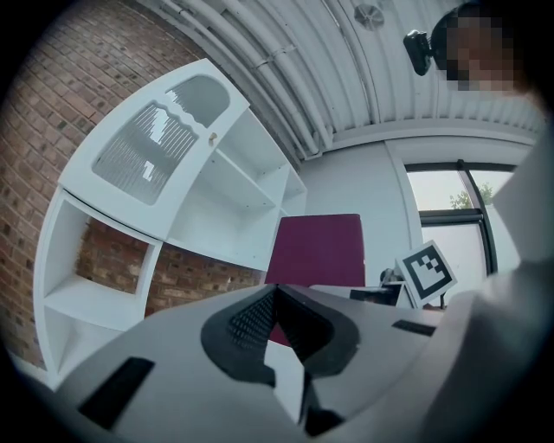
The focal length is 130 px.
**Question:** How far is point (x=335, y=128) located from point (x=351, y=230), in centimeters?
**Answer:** About 168.7 cm apart.

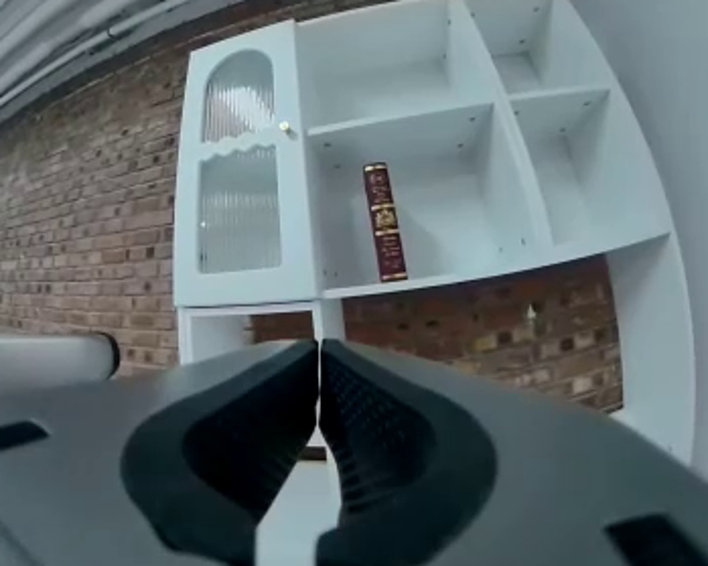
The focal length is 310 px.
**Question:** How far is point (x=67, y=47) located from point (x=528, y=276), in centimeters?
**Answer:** About 233.7 cm apart.

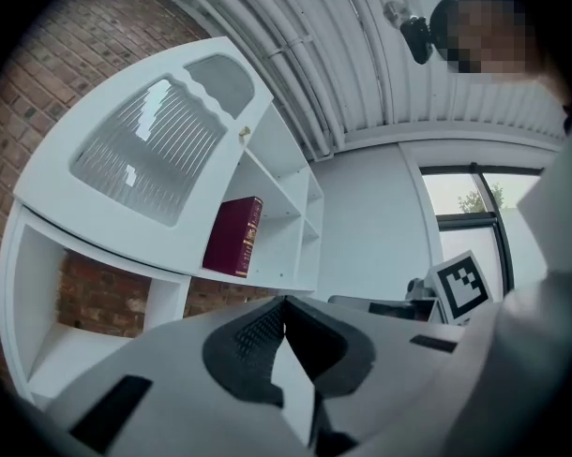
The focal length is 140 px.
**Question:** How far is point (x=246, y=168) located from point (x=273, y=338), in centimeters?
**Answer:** About 42.1 cm apart.

